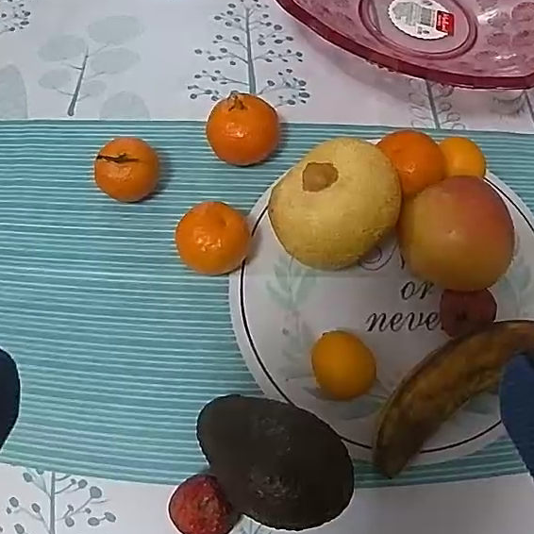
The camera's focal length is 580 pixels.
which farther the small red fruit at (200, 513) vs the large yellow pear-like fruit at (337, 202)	the large yellow pear-like fruit
